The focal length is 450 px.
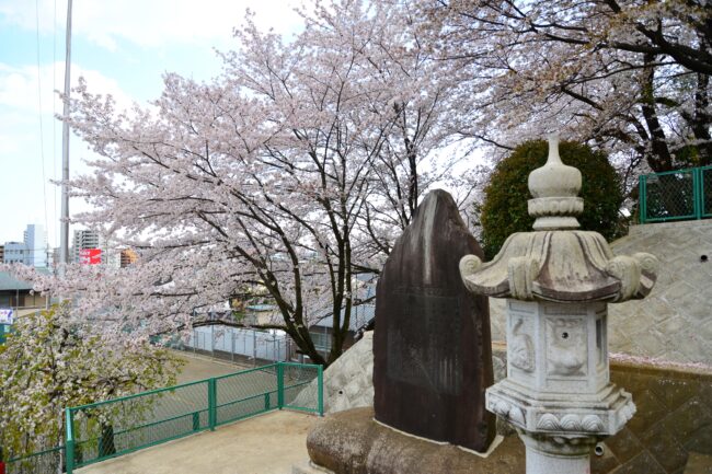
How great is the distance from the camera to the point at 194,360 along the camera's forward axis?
70.4 feet

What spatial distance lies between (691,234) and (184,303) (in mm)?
10835

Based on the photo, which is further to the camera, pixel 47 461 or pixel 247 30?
pixel 247 30

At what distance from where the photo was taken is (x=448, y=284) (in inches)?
192

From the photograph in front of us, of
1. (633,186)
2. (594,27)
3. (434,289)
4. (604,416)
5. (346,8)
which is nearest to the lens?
(604,416)

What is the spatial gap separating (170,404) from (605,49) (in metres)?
13.8

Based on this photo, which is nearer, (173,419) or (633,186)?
(173,419)

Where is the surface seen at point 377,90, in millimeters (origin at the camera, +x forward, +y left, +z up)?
(10102, -477, 3278)

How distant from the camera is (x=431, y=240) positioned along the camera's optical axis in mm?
5121

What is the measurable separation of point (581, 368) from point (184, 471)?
20.3ft

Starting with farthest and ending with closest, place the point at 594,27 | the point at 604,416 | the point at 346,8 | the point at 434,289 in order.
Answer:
the point at 346,8, the point at 594,27, the point at 434,289, the point at 604,416

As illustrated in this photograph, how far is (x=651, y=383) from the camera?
4.94 meters

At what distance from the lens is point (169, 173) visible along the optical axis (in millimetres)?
9023

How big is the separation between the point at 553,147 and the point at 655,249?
769 cm

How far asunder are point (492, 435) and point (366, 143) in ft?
24.6

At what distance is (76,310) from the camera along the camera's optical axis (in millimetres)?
9000

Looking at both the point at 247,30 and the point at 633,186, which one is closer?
the point at 247,30

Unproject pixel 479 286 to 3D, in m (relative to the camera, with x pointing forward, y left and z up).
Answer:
(3.02, -0.82, -0.33)

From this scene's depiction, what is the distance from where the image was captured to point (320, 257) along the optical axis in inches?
444

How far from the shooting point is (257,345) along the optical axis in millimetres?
19000

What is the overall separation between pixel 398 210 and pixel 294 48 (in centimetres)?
466

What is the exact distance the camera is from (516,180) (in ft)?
29.0

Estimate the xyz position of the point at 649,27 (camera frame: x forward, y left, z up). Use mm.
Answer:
(8023, -5198, 3711)
